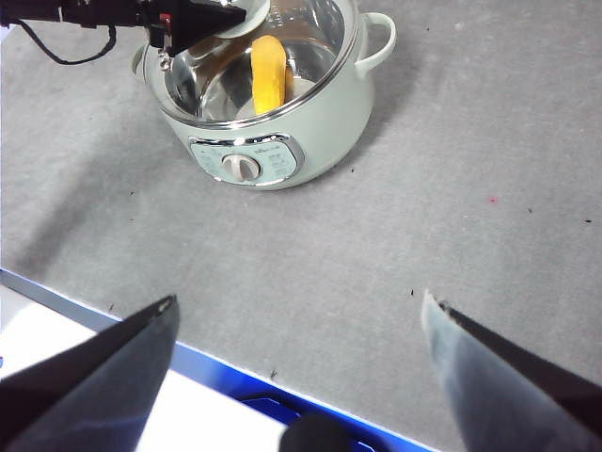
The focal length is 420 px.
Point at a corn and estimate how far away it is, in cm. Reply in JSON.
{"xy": [268, 70], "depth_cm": 49.3}
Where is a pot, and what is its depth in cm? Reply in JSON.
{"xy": [320, 121], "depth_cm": 42.5}
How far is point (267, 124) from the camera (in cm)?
40.2
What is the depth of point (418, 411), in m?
0.383
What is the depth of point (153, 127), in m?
0.620
